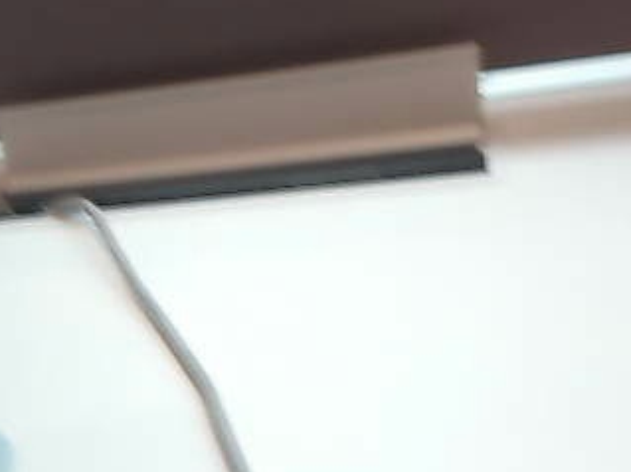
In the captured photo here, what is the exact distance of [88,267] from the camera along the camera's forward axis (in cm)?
54.6

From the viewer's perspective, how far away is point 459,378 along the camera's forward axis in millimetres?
391

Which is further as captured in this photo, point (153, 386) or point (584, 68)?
point (584, 68)

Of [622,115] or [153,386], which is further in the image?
[622,115]

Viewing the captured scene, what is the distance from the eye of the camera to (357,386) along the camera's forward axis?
395 mm

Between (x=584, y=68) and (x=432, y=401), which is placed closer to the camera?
(x=432, y=401)

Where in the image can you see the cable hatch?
[242, 137]

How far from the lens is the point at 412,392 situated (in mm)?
387

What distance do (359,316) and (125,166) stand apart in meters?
0.318

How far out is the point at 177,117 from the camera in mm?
682

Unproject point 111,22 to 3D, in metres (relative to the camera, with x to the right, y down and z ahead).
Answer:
(-0.155, -0.162, 0.683)

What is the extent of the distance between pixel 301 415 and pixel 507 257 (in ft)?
0.521

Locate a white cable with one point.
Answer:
(228, 447)

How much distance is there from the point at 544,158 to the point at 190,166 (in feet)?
0.837

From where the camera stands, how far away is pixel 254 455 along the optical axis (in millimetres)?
361

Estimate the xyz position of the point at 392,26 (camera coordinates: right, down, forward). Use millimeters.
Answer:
(54, -149, 663)

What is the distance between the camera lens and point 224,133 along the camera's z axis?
682 mm

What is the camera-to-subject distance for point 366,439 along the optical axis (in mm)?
361

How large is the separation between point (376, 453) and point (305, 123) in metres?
0.362
